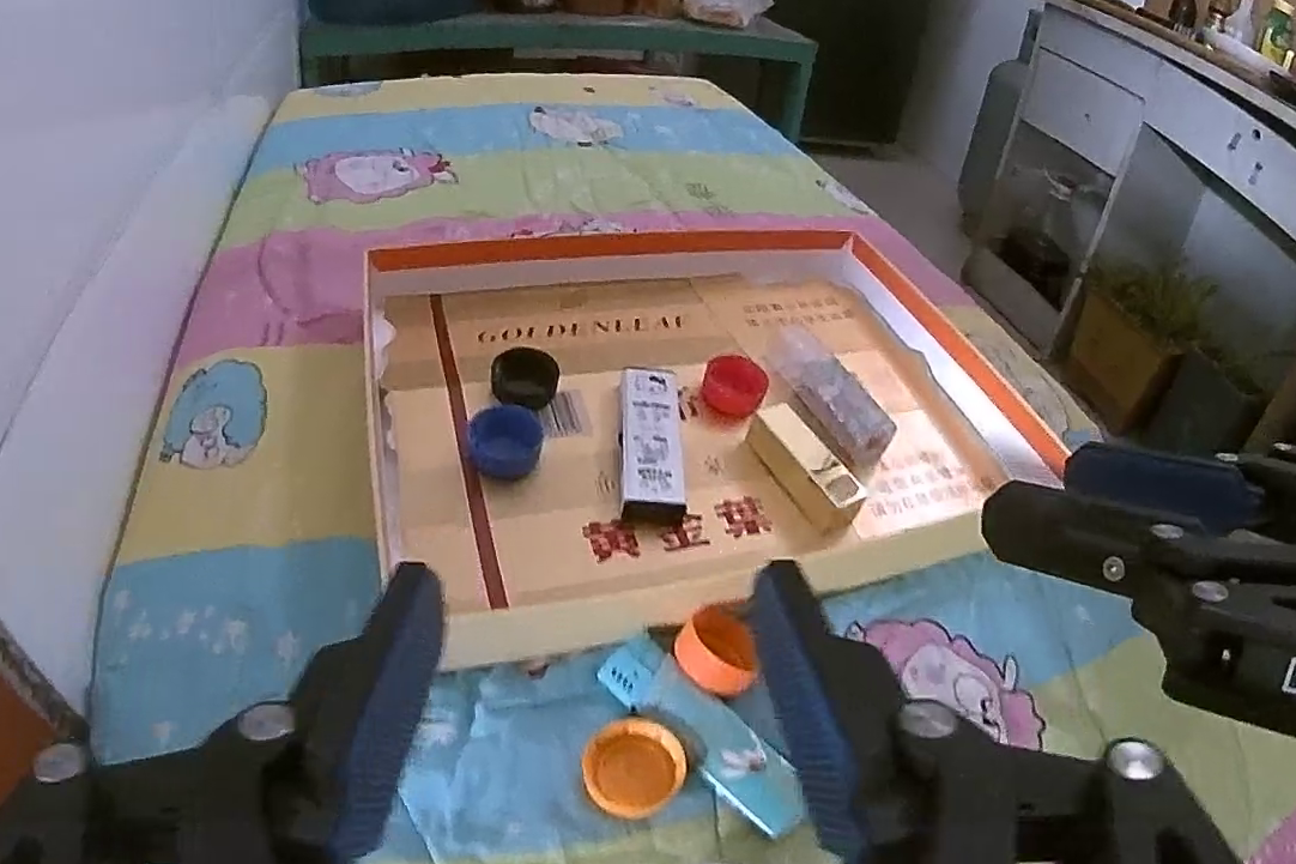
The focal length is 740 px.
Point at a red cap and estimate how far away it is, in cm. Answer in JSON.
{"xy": [734, 386], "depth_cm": 34.6}
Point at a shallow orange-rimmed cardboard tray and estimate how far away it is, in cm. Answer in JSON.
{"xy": [931, 364], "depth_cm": 38.5}
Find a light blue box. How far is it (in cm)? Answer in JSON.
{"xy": [708, 731], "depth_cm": 20.8}
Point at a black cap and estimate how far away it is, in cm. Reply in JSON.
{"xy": [525, 378], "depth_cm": 32.4}
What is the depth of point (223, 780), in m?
0.063
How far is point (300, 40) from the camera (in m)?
0.890
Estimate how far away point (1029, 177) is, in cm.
141.2
